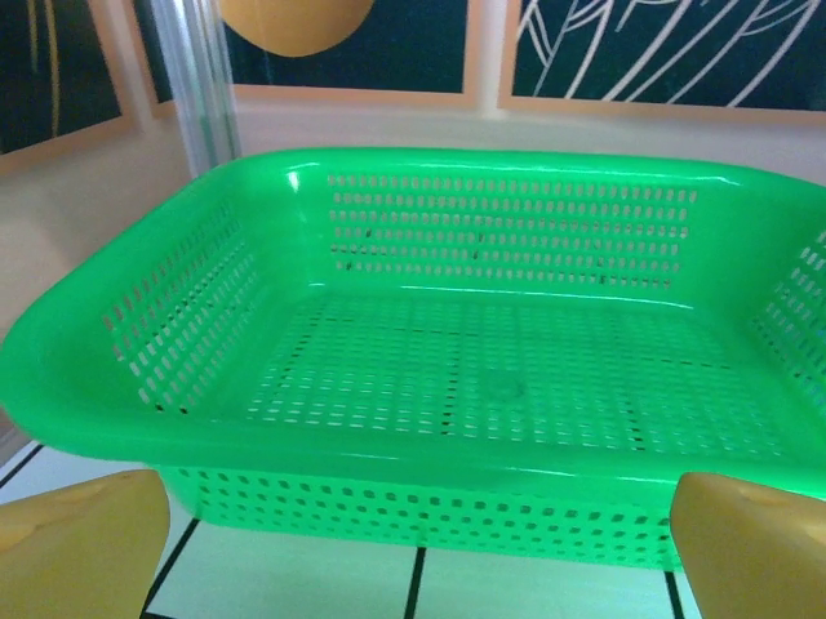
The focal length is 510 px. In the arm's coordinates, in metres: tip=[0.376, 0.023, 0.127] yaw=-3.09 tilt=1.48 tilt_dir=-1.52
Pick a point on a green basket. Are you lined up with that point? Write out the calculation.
Green basket: at (387, 451)
Going straight down, the gripper lands: below the picture
Offset right in the picture ≈ -0.007 m
Offset up in the picture ≈ 0.030 m
Picture right, in the arm's axes = (cos(yaw), sin(yaw)) = (cos(-3.09), sin(-3.09)) = (-0.999, -0.052)
Picture up, in the arm's axes = (-sin(yaw), cos(yaw)) = (0.052, -0.999)
Move = offset right × picture right + offset up × picture up = -0.007 × (-0.999, -0.052) + 0.030 × (0.052, -0.999) = (0.009, -0.030) m
Goal = tip + move = (0.376, 0.023) + (0.009, -0.030) = (0.385, -0.007) m
Length of the move = √(0.009² + (-0.030)²) = 0.031 m
Lined up (within 0.02 m)? 0.031 ≥ 0.02, so no
